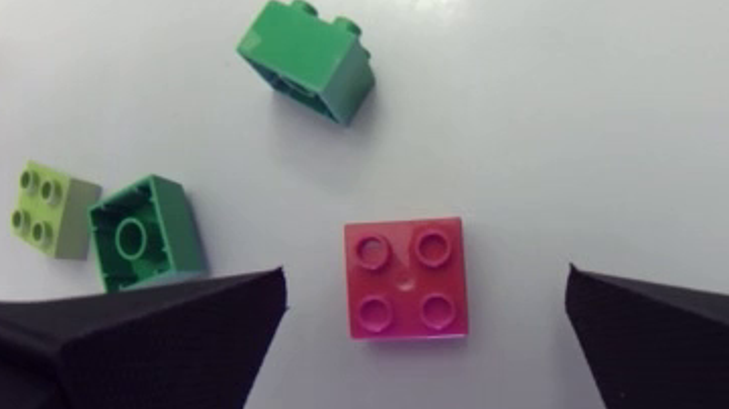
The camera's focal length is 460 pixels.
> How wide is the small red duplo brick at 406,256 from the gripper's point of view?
0.031 m
